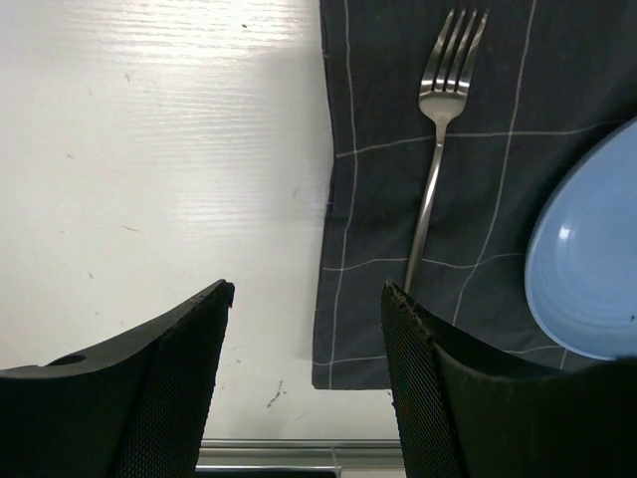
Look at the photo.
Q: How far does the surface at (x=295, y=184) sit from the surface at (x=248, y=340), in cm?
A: 14.3 cm.
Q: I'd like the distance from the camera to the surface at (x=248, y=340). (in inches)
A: 12.6 in.
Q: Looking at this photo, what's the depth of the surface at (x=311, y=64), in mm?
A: 211 mm.
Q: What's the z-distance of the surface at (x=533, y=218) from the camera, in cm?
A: 25.2 cm.
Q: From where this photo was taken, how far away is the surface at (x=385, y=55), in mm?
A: 204 mm.
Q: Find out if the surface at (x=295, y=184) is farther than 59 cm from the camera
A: No.
